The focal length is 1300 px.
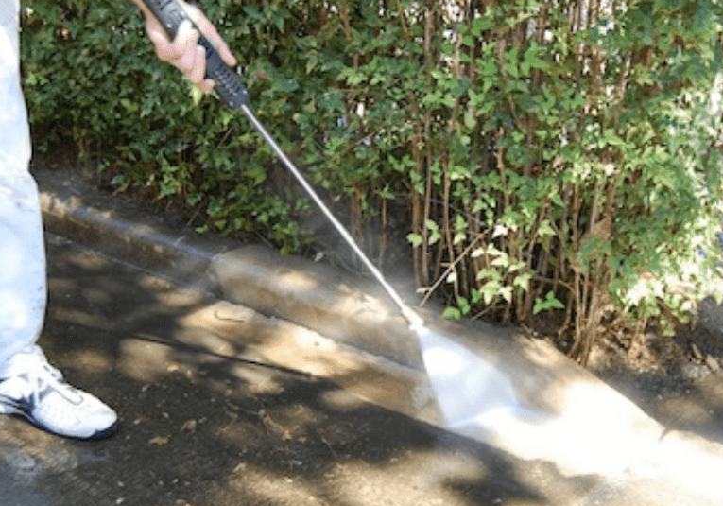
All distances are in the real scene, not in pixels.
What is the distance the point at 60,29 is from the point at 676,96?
2.48 metres

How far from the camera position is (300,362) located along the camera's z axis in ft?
14.1

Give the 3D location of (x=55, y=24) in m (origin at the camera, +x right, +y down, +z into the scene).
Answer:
(-1.15, -0.86, 4.89)

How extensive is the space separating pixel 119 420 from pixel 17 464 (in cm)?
35

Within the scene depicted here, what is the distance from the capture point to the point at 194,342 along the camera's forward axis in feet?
14.4

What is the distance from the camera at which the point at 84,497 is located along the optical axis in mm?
3539

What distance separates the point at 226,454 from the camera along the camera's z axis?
3755mm

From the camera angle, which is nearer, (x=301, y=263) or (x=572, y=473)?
(x=572, y=473)

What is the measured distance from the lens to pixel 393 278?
177 inches

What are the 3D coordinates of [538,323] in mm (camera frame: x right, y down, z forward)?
(593, 238, 4348)

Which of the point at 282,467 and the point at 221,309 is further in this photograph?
the point at 221,309

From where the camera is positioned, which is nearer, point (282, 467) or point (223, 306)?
point (282, 467)

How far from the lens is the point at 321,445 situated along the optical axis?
12.5 ft

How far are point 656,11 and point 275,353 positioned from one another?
168 cm

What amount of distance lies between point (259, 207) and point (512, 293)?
1.00 metres

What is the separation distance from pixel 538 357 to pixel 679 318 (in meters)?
0.50

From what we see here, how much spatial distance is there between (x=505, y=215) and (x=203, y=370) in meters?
1.10

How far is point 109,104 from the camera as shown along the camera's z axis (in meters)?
4.91

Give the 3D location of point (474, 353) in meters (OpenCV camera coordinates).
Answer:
(0.36, 0.32, 4.09)

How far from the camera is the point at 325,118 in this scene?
4249 mm

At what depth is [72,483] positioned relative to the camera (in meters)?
3.60
